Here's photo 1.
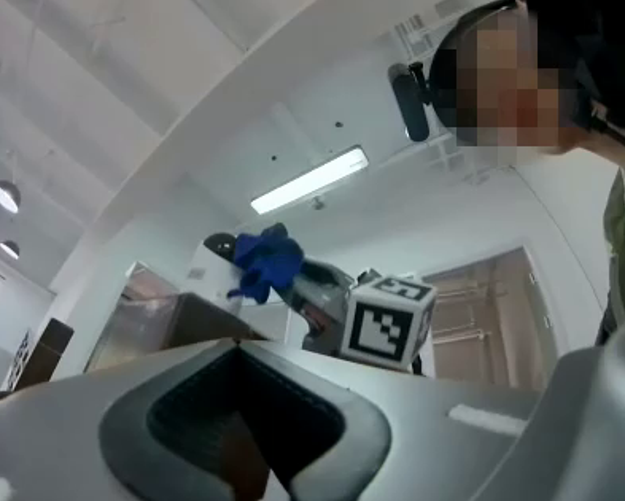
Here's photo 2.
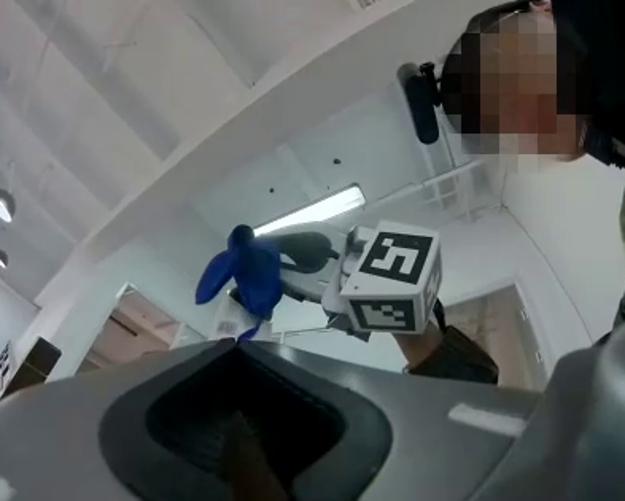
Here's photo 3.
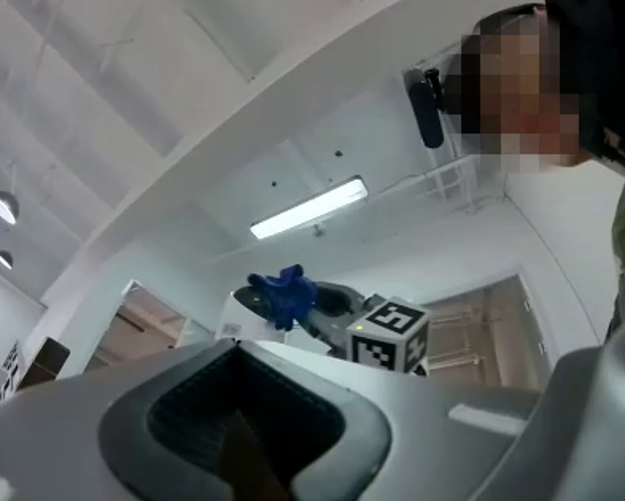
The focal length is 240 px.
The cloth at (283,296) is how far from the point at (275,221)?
Estimated: 2.04 m.
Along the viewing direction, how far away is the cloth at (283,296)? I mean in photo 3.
Somewhere near 0.33 m.
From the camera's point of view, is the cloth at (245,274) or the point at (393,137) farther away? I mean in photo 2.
Looks like the point at (393,137).
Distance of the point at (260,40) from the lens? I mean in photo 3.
Roughly 1.68 m.
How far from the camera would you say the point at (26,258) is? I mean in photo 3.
Depth: 2.77 m.
